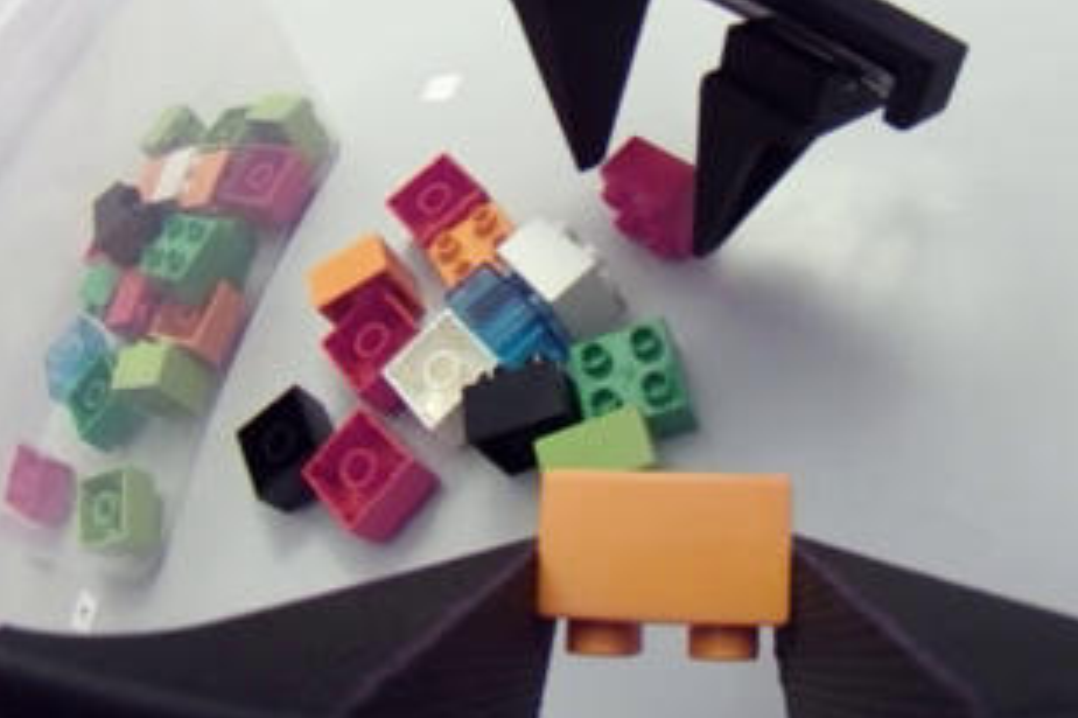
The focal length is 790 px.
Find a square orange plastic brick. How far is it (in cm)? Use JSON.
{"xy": [666, 544], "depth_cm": 10.0}
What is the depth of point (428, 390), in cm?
25.2
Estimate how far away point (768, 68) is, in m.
0.18
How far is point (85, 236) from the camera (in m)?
0.22
